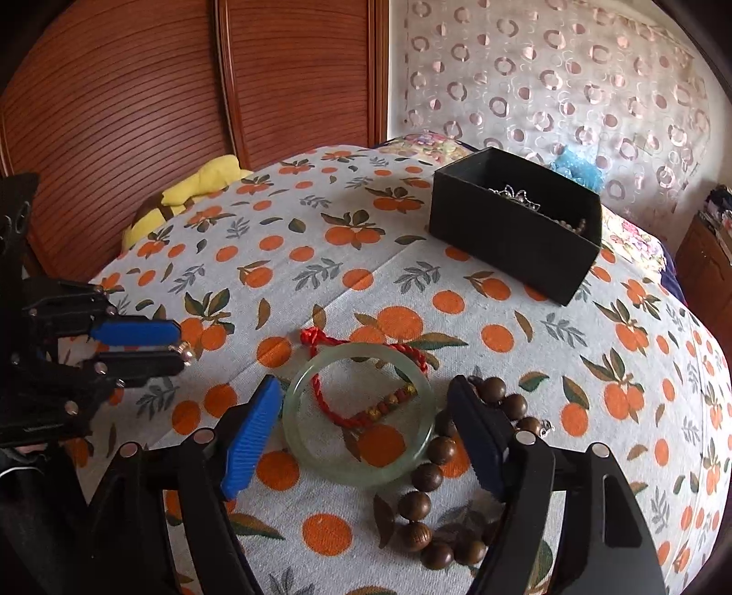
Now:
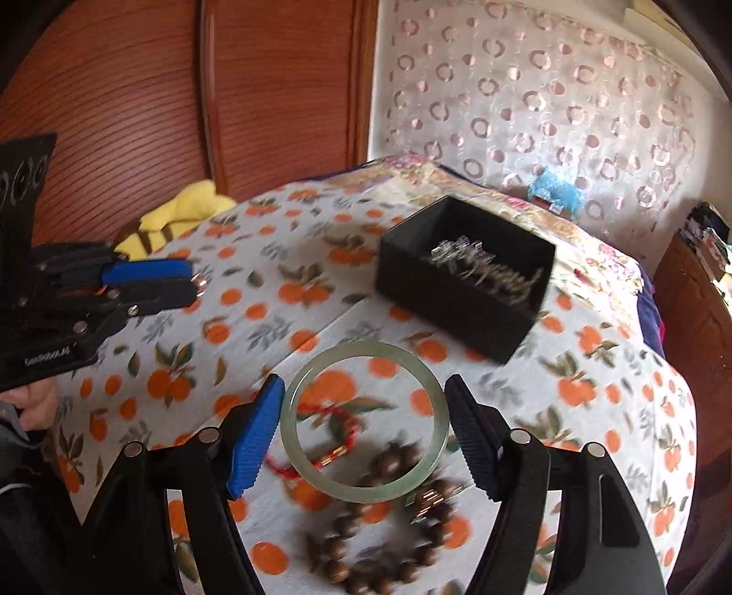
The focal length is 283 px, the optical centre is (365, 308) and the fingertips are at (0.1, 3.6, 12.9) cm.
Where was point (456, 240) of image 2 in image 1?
[502, 189]
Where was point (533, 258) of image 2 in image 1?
[576, 209]
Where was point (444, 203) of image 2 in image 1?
[486, 154]
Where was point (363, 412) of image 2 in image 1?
[433, 349]
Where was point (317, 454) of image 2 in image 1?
[381, 397]
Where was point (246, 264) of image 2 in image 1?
[285, 214]
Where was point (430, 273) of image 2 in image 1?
[496, 203]
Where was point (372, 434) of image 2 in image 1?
[445, 372]
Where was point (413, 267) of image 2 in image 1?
[477, 198]
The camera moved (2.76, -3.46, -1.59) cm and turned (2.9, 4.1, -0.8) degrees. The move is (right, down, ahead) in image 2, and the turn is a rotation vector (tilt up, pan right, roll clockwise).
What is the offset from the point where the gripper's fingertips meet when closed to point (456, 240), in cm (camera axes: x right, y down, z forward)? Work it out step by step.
Same point in image 1: (502, 189)
Lens distortion: too large to triangulate
Estimated depth ~ 28.7 cm
Right of the camera ~ 9.8 cm
Down from the camera ~ -7.3 cm
Offset = (right, down, depth) - fingertips = (9.8, -7.3, 28.7) - (0.1, 3.6, 12.9) = (9.7, -10.9, 15.8) cm
Would the fingertips close on that exact spot? no
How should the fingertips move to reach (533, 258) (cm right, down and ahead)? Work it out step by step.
Same point in image 1: (576, 209)
Lens distortion: too large to triangulate
Estimated depth ~ 24.4 cm
Right of the camera ~ 16.9 cm
Down from the camera ~ -5.1 cm
Offset = (right, down, depth) - fingertips = (16.9, -5.1, 24.4) - (0.1, 3.6, 12.9) = (16.8, -8.7, 11.5) cm
Would the fingertips close on that exact spot? no
